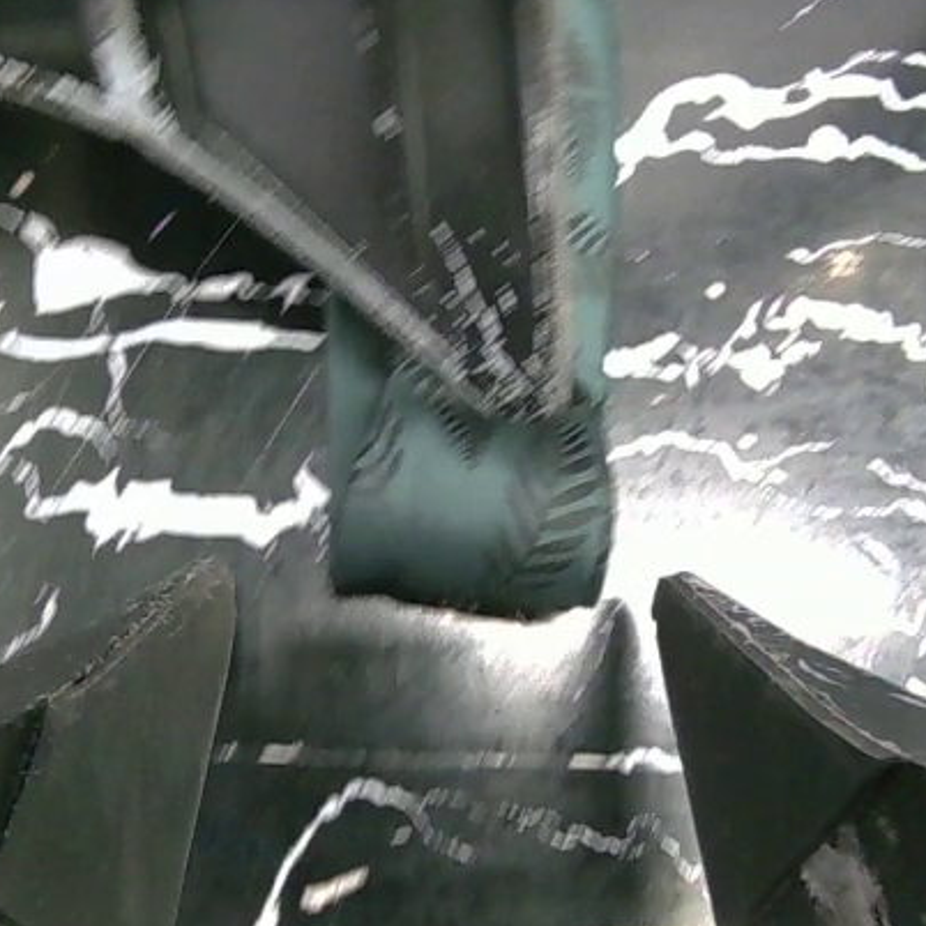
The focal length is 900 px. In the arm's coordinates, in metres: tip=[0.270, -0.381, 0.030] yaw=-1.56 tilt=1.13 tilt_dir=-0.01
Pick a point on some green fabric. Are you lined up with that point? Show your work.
Green fabric: pixel (466, 510)
Where the gripper would land if it went straight down: (449, 599)
Error right in the picture ≈ 0.002 m
Error up in the picture ≈ 0.014 m
Picture right, in the arm's axes = (cos(yaw), sin(yaw)) = (cos(-1.56), sin(-1.56)) = (0.011, -1.000)
Picture up, in the arm's axes = (-sin(yaw), cos(yaw)) = (1.000, 0.011)
Move = error right × picture right + error up × picture up = 0.002 × (0.011, -1.000) + 0.014 × (1.000, 0.011) = (0.014, -0.002) m
Target = tip + move = (0.270, -0.381) + (0.014, -0.002) = (0.284, -0.383) m
Length of the move = √(0.014² + (-0.002)²) = 0.014 m
Lined up (within 0.02 m)? 0.014 < 0.02, so yes
